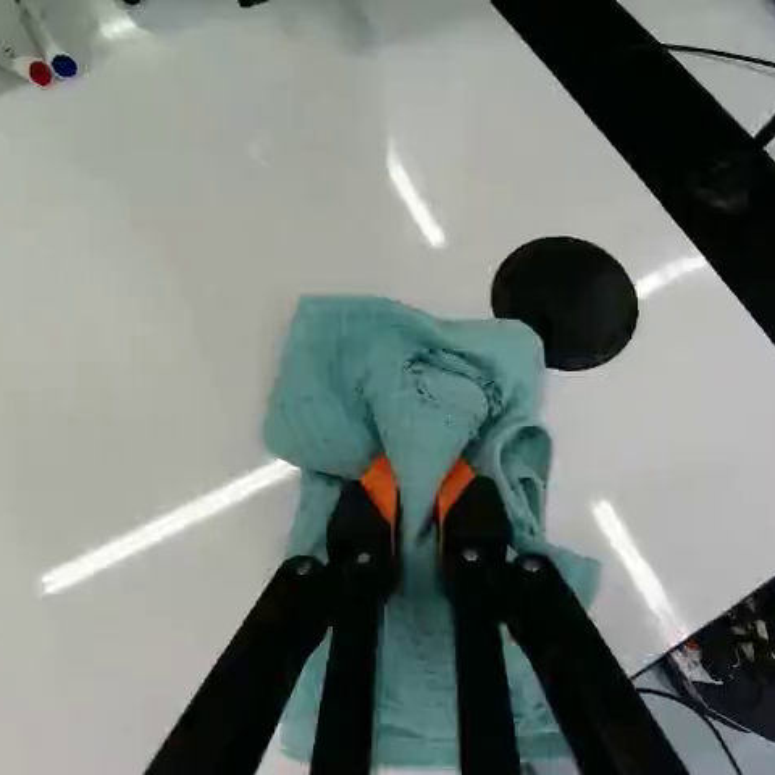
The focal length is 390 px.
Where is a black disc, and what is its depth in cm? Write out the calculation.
Position in the image: (567, 302)
Edges: (518, 249), (619, 350)
Size in the image = √((619 − 518)² + (350 − 249)²) = 143 px
True size ≈ 8.9 cm
Distance = focal length × true size / size in the image = 390 × 8.9 / 143 = 24.3 cm
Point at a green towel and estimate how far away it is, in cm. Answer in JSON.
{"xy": [322, 373], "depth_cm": 19.9}
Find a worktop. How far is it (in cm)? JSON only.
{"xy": [128, 322], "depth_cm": 23.0}
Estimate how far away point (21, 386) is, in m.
0.219
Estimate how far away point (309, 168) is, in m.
0.258
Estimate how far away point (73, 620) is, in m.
0.189
